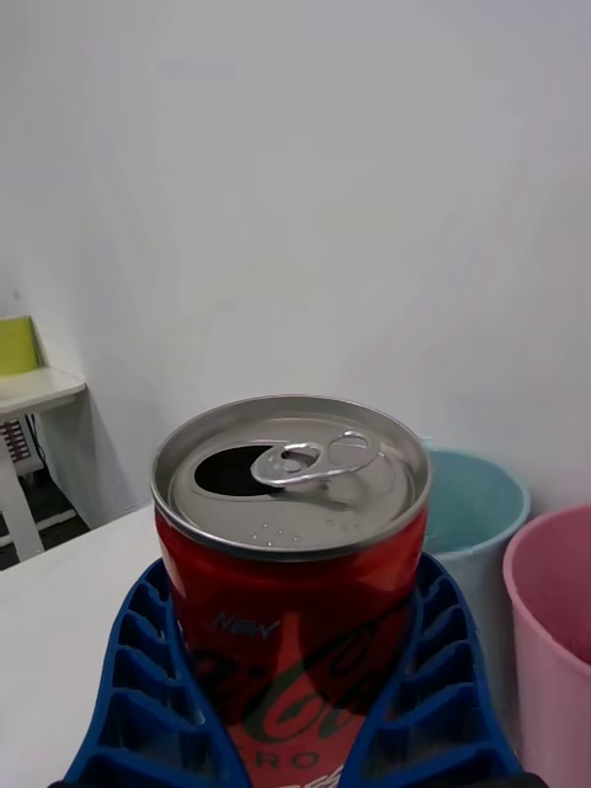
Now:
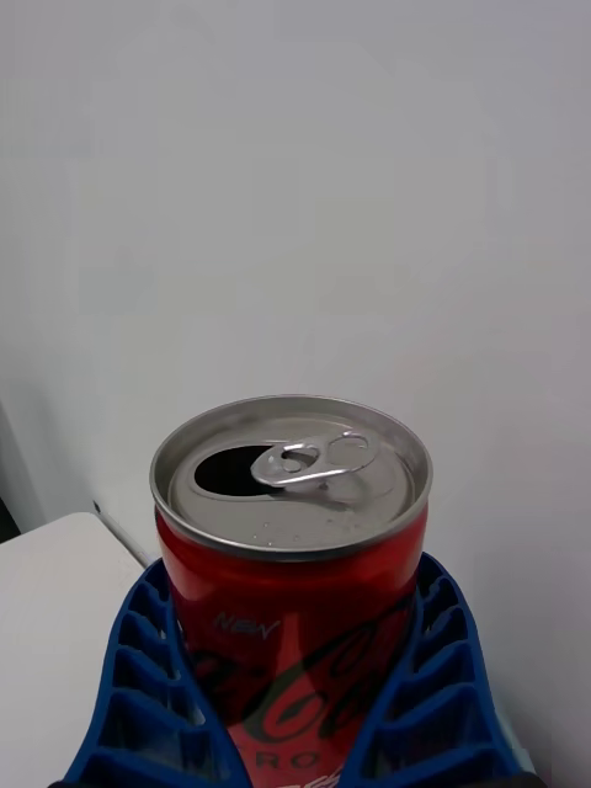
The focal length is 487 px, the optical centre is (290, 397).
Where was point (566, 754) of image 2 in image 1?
[549, 496]
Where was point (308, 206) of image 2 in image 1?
[367, 207]
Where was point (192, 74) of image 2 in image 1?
[292, 146]
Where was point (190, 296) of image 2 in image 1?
[290, 281]
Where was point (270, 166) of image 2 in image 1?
[343, 190]
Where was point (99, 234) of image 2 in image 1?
[218, 257]
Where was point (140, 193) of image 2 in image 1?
[253, 223]
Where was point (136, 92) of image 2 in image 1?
[252, 162]
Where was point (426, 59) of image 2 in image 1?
[422, 125]
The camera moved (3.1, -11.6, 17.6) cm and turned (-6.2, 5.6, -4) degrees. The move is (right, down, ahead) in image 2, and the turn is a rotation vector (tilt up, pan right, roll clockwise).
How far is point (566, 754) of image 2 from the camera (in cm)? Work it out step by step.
In image 1: (549, 496)
Lens distortion: small
Corrected for the turn = (549, 496) rotated by (6.2, -5.6, 4) degrees = (482, 454)
Disparity in y = 454 - 754 = -300 px
Pixels from centre = 454 - 397 = 57 px
Depth = (focal length * move down - pixels from centre * move ahead) / disparity = (487 * (-11.6) - 57 * 17.6) / (-300) = (-5649.2 - 1003.2) / (-300) = -6652.4 / (-300) = 22.2 cm
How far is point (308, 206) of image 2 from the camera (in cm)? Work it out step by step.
In image 1: (367, 207)
Lens distortion: small
Corrected for the turn = (367, 207) rotated by (6.2, -5.6, 4) degrees = (337, 151)
Disparity in y = 151 - 206 = -55 px
Pixels from centre = 151 - 397 = -246 px
Depth = (focal length * move down - pixels from centre * move ahead) / disparity = (487 * (-11.6) - (-246) * 17.6) / (-55) = (-5649.2 - (-4329.6)) / (-55) = -1319.6 / (-55) = 24.0 cm
